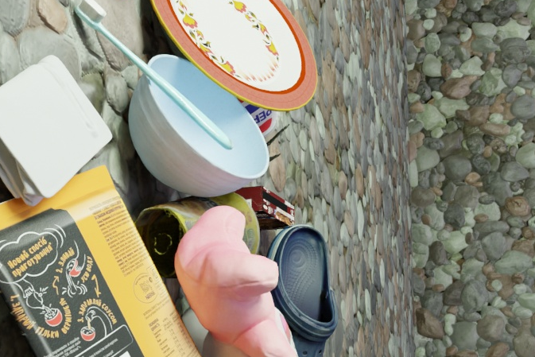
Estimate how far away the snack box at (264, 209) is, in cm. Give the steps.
Endpoints: (253, 186), (283, 228)
Actual size ≈ 6.9 cm
Size in pixels = √((283 − 253)² + (228 − 186)²) = 52 px
Focal length ≈ 730 px
Depth = focal length × actual size ÷ size in pixels = 730 × 6.9 ÷ 52 = 96.9 cm
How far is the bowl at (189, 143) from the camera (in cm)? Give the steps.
Endpoints: (185, 60), (186, 195)
Actual size ≈ 13.1 cm
Size in pixels = √((186 − 185)² + (195 − 60)²) = 135 px
Depth = focal length × actual size ÷ size in pixels = 730 × 13.1 ÷ 135 = 70.8 cm
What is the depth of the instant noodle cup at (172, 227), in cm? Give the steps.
Endpoints: (146, 248), (255, 213)
Actual size ≈ 11.3 cm
Size in pixels = √((255 − 146)² + (248 − 213)²) = 114 px
Depth = focal length × actual size ÷ size in pixels = 730 × 11.3 ÷ 114 = 72.4 cm
